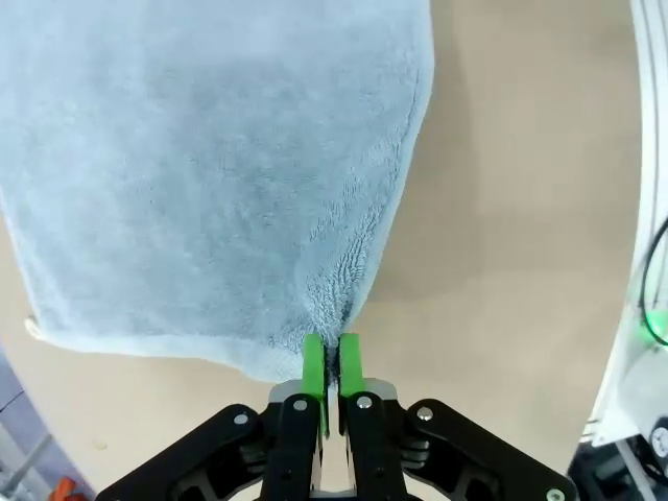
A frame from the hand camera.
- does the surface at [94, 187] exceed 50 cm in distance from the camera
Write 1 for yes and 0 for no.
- 0
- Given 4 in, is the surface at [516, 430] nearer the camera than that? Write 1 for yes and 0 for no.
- 0
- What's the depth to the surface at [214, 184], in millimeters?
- 209 mm
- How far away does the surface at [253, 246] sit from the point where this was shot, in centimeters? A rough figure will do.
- 22 cm
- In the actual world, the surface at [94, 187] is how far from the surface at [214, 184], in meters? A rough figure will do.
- 0.09 m
